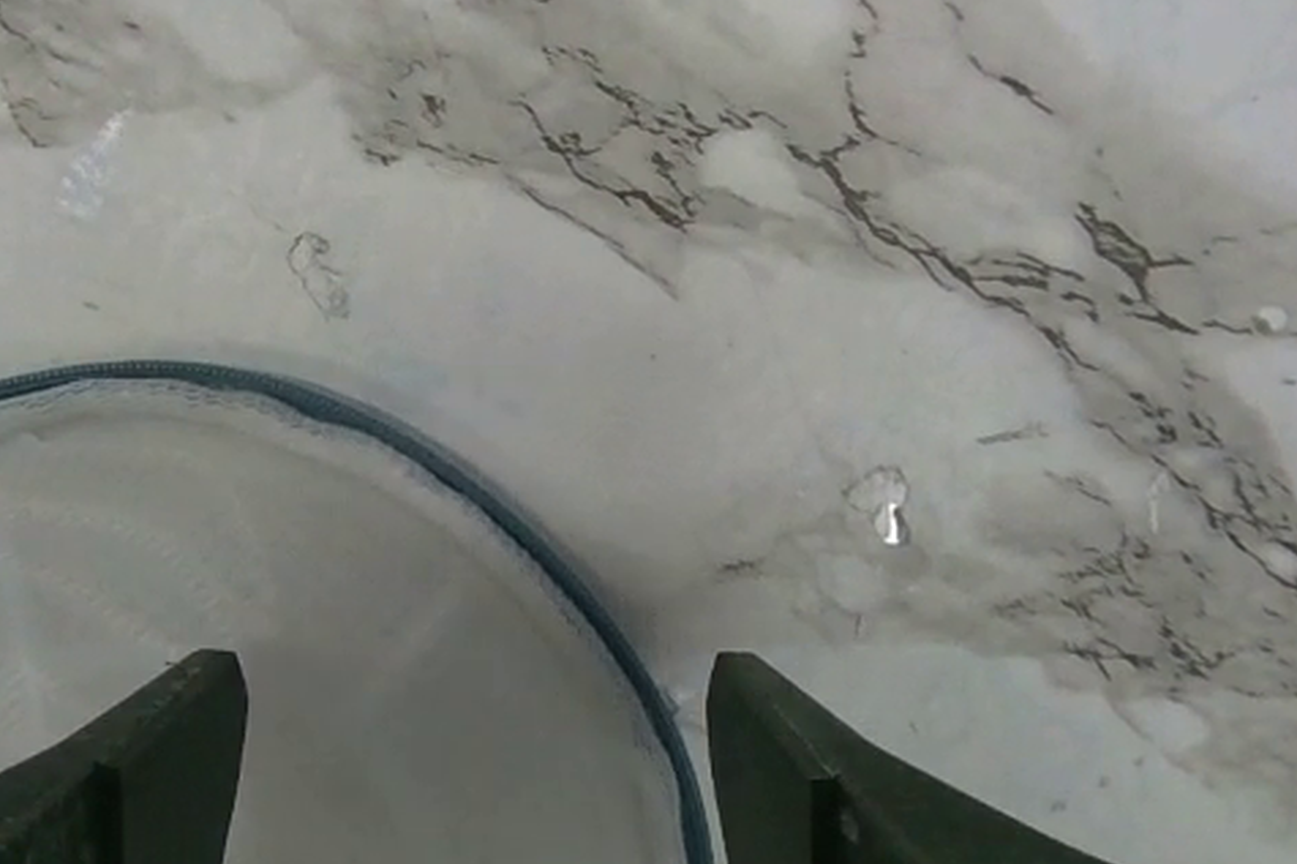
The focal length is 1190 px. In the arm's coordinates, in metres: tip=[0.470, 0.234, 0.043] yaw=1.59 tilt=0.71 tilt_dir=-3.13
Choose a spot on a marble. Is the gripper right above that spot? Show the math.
Marble: pixel (1001, 243)
Where the gripper would land: (474, 623)
Error right in the image ≈ 0.073 m
Error up in the image ≈ 0.054 m
Image right, in the arm's axes = (cos(yaw), sin(yaw)) = (cos(1.59), sin(1.59)) = (-0.019, 1.000)
Image up, in the arm's axes = (-sin(yaw), cos(yaw)) = (-1.000, -0.019)
Move = error right · image right + error up · image up = 0.073 · (-0.019, 1.000) + 0.054 · (-1.000, -0.019) = (-0.055, 0.072) m
New position = tip + move = (0.470, 0.234) + (-0.055, 0.072) = (0.415, 0.306) m
Length of the move = √((-0.055)² + 0.072²) = 0.091 m
Lined up (within 0.02 m)? 0.091 ≥ 0.02, so no
